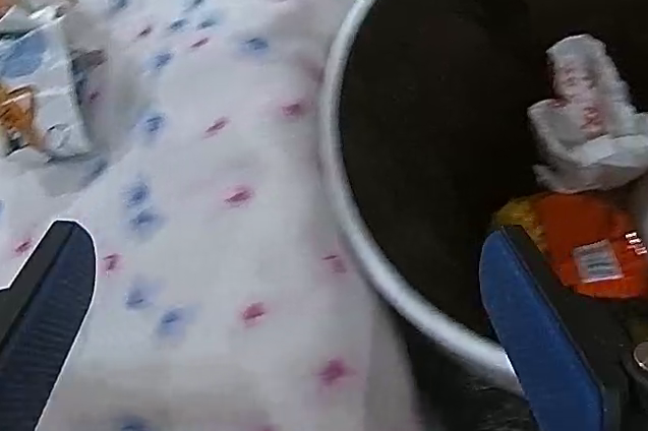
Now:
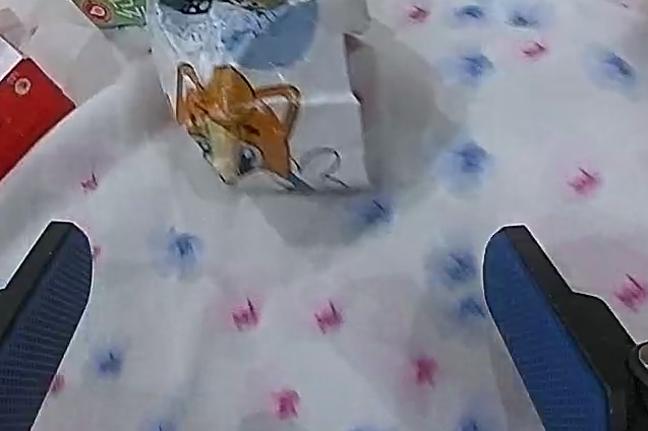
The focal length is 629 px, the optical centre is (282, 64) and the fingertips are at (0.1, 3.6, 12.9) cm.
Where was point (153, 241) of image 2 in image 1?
out of view
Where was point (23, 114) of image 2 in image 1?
out of view
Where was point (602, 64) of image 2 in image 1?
[242, 44]
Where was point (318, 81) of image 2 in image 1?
[48, 81]
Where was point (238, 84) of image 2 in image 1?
out of view
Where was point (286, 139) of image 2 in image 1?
[32, 122]
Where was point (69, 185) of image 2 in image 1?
out of view
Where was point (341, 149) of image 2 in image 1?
[66, 125]
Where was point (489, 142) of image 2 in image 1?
[167, 110]
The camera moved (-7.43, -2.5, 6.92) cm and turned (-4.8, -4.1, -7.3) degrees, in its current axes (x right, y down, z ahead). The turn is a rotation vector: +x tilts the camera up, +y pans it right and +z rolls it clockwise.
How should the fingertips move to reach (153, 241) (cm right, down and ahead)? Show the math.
In image 1: out of view, so can't triangulate
Estimated depth: about 16.8 cm
Right of the camera: about -3.6 cm
Down from the camera: about 4.9 cm
From the fingertips = (right, down, depth) - fingertips = (-3.6, 4.9, 16.8) - (0.1, 3.6, 12.9) = (-3.7, 1.3, 3.9) cm
Is that point where the fingertips would close? no
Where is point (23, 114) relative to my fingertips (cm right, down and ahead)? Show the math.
In image 1: out of view, so can't triangulate
Estimated depth: about 20.6 cm
Right of the camera: about -9.0 cm
Down from the camera: about 1.7 cm
From the fingertips = (right, down, depth) - fingertips = (-9.0, 1.7, 20.6) - (0.1, 3.6, 12.9) = (-9.1, -1.9, 7.7) cm
Is that point where the fingertips would close? no
